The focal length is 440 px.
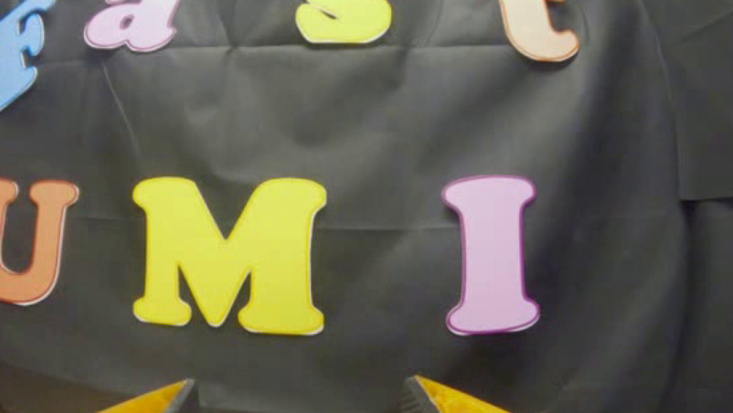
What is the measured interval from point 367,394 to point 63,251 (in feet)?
2.110

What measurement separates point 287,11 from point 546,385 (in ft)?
3.186

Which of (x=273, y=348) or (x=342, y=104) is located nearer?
(x=273, y=348)

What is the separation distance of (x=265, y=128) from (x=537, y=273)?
1.842 feet

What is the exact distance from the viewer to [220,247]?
2.284 feet

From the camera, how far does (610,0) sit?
0.743 metres

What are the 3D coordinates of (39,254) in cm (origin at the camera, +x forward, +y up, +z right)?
(65.2, -11.2, -63.5)

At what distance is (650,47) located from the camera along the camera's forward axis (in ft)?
2.406

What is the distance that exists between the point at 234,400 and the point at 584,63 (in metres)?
0.973

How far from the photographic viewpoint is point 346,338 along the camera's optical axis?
26.97 inches

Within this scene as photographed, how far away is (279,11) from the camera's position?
2.526 feet

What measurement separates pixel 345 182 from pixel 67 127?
58.7 cm

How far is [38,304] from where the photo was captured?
0.632 meters

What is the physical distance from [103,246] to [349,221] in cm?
45.8

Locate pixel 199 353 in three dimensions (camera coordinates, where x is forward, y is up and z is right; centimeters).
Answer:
(66.6, -29.5, -28.4)

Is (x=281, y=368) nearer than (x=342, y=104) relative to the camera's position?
Yes

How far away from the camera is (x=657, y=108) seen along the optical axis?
719 mm

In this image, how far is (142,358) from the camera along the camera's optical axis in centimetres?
65.1

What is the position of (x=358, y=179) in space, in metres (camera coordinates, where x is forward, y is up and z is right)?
(0.730, 0.052, -0.013)

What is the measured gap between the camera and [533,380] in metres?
0.695
